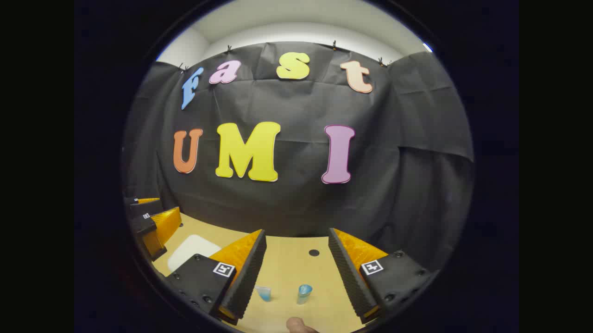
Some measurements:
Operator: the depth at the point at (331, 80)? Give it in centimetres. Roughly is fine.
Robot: Looks like 61 cm.
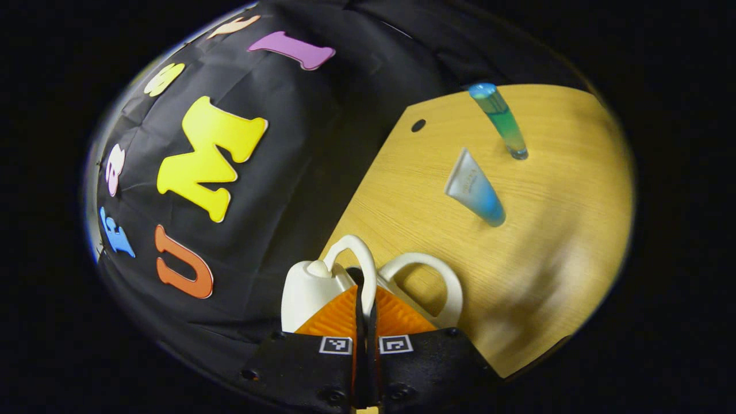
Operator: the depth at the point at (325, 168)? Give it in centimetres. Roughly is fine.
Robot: Looks like 51 cm.
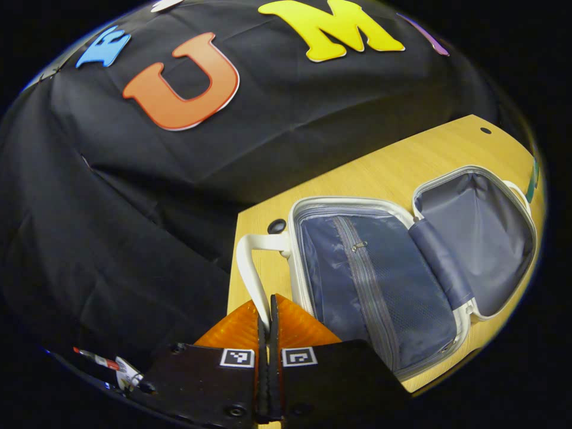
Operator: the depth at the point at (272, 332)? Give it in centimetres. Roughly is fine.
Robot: Looks like 9 cm.
